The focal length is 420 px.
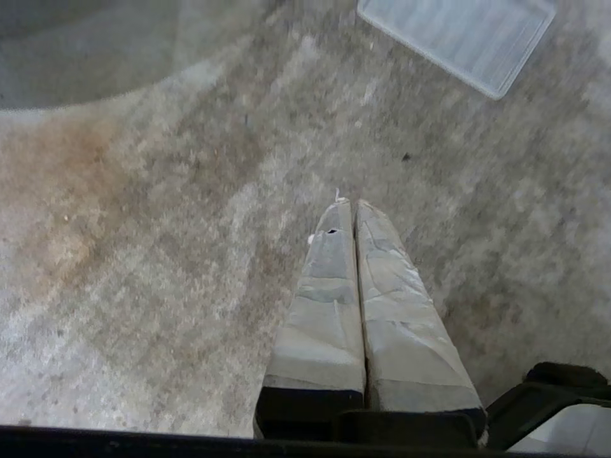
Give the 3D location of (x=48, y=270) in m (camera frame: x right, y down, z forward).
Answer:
(-0.375, 0.060, 0.602)

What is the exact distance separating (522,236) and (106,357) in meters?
0.630

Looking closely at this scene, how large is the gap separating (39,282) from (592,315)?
2.651 ft

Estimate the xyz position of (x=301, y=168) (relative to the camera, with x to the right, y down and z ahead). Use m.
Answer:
(-0.006, -0.090, 0.618)

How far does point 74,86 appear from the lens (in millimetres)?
638

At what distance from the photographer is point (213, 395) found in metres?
0.577

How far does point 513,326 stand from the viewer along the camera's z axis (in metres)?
0.587

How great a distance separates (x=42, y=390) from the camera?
0.581m

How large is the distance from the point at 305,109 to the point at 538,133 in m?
0.359

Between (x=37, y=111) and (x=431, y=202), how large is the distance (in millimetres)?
614

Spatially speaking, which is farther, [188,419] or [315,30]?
[315,30]

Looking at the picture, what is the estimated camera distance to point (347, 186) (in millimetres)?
615

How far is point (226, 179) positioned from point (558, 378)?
518mm

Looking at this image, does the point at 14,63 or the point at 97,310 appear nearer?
the point at 97,310

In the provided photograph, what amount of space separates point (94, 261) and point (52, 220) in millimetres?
90

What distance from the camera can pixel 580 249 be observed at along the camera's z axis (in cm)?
60.0

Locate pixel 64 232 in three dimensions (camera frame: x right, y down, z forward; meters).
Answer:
(-0.354, 0.005, 0.609)

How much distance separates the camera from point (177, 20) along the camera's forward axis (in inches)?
25.63

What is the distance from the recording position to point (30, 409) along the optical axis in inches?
22.74

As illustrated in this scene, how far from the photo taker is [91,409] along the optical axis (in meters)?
0.576
